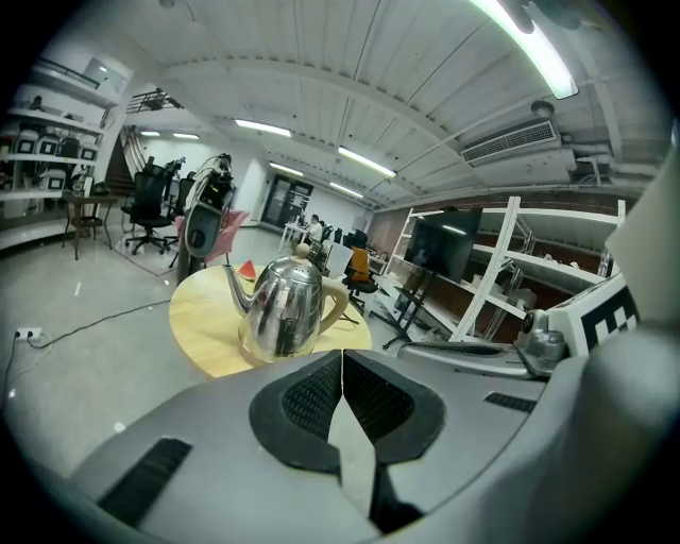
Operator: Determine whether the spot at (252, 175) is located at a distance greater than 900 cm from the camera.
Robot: No.
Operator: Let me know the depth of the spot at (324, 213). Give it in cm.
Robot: Its depth is about 537.5 cm.
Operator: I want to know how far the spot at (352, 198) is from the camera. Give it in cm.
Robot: That's 531.9 cm.
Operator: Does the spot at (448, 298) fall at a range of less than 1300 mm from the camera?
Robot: No.
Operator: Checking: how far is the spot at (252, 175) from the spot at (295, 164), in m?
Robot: Best guess: 1.488 m.
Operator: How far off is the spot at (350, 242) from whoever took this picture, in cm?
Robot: The camera is 234.6 cm from the spot at (350, 242).
